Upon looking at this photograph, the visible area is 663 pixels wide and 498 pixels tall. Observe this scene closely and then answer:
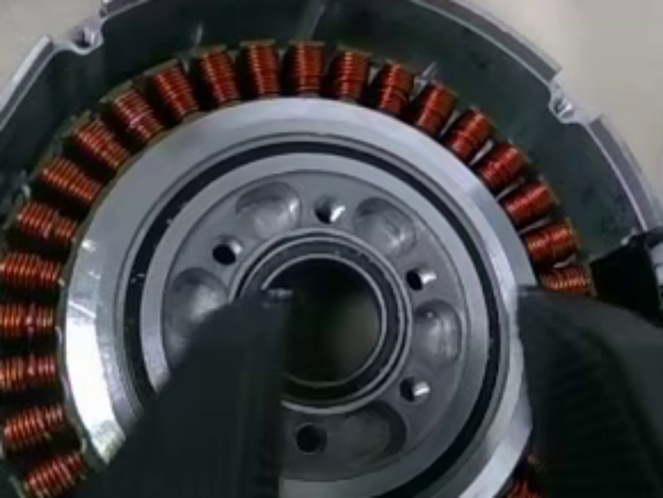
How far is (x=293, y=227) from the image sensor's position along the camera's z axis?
0.113 m

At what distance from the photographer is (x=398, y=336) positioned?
0.111 metres

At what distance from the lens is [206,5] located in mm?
114

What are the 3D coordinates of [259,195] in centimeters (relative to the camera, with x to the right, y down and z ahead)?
(-0.9, -0.7, 11.3)

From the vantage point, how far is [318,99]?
4.58 inches

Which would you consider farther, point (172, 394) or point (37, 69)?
point (37, 69)

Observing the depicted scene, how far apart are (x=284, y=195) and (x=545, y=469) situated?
4.6 centimetres

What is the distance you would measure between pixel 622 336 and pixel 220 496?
0.129 feet

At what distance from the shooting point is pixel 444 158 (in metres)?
0.117

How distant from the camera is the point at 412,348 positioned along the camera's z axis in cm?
11.1

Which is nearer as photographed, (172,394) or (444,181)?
(172,394)

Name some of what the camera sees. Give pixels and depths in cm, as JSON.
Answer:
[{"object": "motor housing", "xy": [266, 74], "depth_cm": 11.7}]

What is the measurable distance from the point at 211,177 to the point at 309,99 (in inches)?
0.65

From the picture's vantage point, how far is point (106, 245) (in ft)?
0.351

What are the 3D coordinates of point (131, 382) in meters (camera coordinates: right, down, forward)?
(-0.023, 0.016, 0.105)

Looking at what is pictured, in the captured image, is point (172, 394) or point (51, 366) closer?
point (172, 394)

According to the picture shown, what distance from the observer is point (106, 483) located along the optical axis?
64mm

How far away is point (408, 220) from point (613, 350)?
0.139ft
